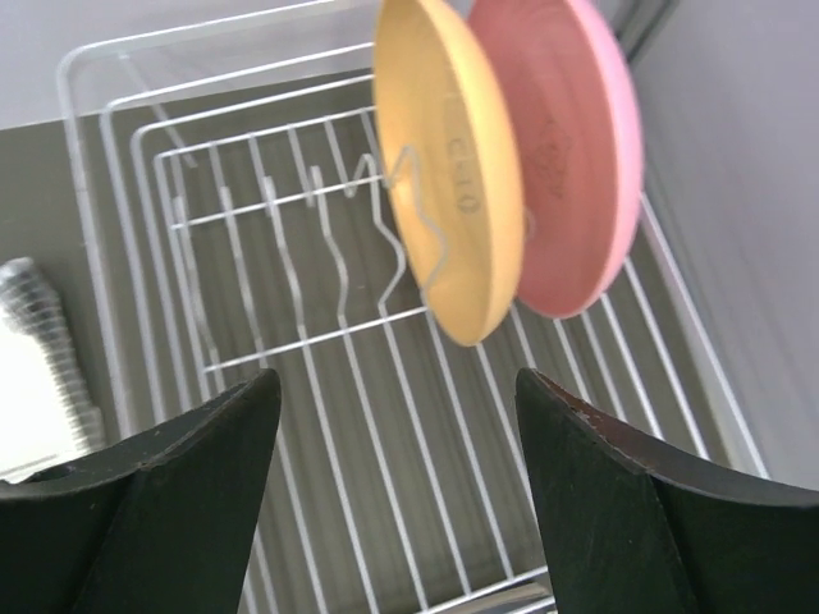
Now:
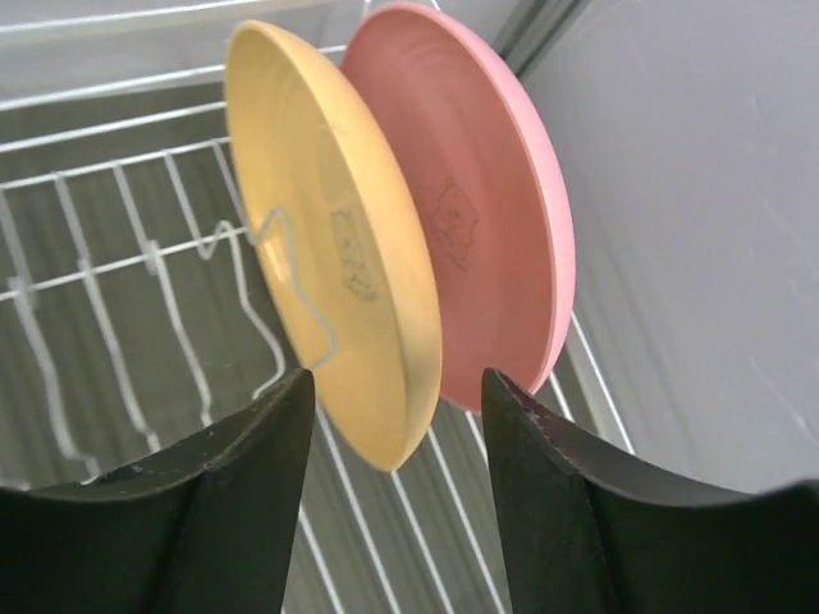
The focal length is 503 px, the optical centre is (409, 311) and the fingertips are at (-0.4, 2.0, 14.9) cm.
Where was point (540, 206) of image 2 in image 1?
[612, 129]
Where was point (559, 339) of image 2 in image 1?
[622, 241]
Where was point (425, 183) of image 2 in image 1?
[530, 121]
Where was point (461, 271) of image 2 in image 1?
[556, 198]
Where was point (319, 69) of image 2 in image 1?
[447, 16]
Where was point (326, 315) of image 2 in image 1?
[440, 232]
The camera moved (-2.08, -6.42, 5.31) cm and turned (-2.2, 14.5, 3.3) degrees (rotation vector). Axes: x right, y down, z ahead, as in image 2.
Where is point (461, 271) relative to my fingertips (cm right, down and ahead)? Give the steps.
Same point in image 1: (556, 198)
Lens distortion: small
Without the rotation = (556, 198) rotated by (2.2, -14.5, -3.3) degrees = (419, 178)
Disparity in y = 178 − 271 = -93 px
Pixels from centre = 178 − 311 = -133 px
Depth = (focal length × move down − pixels from centre × move ahead) / disparity = (503 × (-6.42) − (-133) × 5.31) / (-93) = (-3229.26 − (-706.23)) / (-93) = -2523.03 / (-93) = 27.1 cm
Right of the camera = (x − centre x) × depth / focal length = (461 − 409) × 27.1 / 503 = 2.8 cm
Down from the camera = (y − centre y) × depth / focal length = (271 − 311) × 27.1 / 503 = -2.2 cm
From the fingertips = (right, down, depth) − fingertips = (2.8, -2.2, 27.1) − (-0.4, 2.0, 14.9) = (3.2, -4.2, 12.2) cm
Would the fingertips close on that exact spot? no
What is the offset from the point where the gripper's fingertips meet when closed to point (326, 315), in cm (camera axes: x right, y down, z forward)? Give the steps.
Same point in image 1: (440, 232)
Lens distortion: small
Without the rotation = (440, 232) rotated by (2.2, -14.5, -3.3) degrees = (306, 212)
Disparity in y = 212 − 315 = -103 px
Pixels from centre = 212 − 311 = -99 px
Depth = (focal length × move down − pixels from centre × move ahead) / disparity = (503 × (-6.42) − (-99) × 5.31) / (-103) = (-3229.26 − (-525.69)) / (-103) = -2703.57 / (-103) = 26.2 cm
Right of the camera = (x − centre x) × depth / focal length = (326 − 409) × 26.2 / 503 = -4.3 cm
Down from the camera = (y − centre y) × depth / focal length = (315 − 311) × 26.2 / 503 = 0.2 cm
From the fingertips = (right, down, depth) − fingertips = (-4.3, 0.2, 26.2) − (-0.4, 2.0, 14.9) = (-3.9, -1.8, 11.3) cm
Would the fingertips close on that exact spot? no
